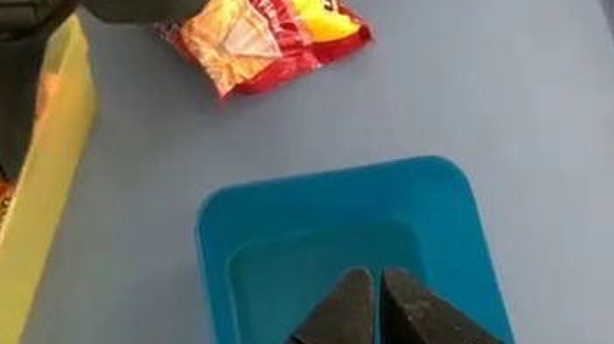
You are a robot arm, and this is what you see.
Query: closer to camera: the spot at (560, 75) or the spot at (476, 217)?
Result: The spot at (476, 217)
Query: closer to camera: the spot at (513, 55) or the spot at (235, 285)?
Result: The spot at (235, 285)
Query: closer to camera: the spot at (146, 152) or the spot at (436, 327)?
Result: The spot at (436, 327)
Query: Give me the range from the camera to the spot at (322, 51).
Result: 33.8 centimeters
Query: Not the pixel distance, the real one: how far is the spot at (560, 75) from the spot at (476, 217)?
Result: 16.2 centimeters
